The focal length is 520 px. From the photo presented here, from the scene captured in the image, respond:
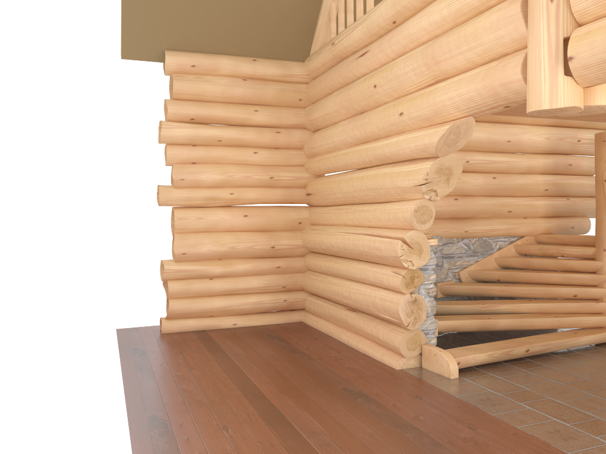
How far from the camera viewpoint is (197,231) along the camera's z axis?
8371 mm

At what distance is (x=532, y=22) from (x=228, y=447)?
4.05 metres

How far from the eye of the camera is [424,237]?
613 cm

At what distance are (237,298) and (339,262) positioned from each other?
1.93 m

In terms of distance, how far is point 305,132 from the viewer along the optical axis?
28.9ft

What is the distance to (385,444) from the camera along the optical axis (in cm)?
414

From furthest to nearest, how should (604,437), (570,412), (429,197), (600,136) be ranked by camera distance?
(600,136)
(429,197)
(570,412)
(604,437)

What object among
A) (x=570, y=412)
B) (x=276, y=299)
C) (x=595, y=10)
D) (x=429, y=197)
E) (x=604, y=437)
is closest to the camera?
(x=595, y=10)

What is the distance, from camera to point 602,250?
7.28 meters

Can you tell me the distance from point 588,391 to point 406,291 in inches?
81.2

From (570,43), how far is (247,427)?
3.96 meters

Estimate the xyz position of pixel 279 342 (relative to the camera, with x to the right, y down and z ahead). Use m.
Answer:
(-0.33, 1.65, 7.49)

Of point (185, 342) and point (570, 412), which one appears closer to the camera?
point (570, 412)

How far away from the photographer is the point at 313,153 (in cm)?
858

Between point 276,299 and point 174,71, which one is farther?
point 276,299

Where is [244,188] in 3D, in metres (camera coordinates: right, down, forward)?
(-0.96, -0.63, 8.60)

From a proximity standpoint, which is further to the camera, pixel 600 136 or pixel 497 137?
pixel 497 137

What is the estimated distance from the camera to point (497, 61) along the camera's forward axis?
15.1 feet

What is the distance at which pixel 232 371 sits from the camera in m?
6.12

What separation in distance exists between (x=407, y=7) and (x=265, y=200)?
3.89m

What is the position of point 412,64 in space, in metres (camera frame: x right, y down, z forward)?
(1.20, -1.77, 5.72)

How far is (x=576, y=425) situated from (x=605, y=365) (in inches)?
83.3

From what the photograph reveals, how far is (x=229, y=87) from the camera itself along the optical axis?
27.3 feet
